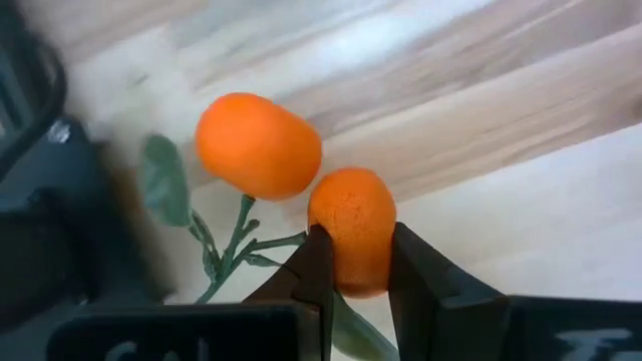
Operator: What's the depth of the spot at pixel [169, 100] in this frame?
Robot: 7 inches from the camera.
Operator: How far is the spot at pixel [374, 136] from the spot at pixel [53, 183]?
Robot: They're about 6 inches apart.
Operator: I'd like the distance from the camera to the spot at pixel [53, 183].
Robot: Roughly 6 inches.
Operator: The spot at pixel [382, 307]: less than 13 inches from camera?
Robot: Yes.
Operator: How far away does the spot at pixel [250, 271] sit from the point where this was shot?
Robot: 7 inches or so.
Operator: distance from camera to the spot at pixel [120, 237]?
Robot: 6 inches.
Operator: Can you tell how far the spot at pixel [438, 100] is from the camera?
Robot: It's 6 inches away.
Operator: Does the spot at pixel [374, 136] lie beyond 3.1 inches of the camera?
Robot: Yes.
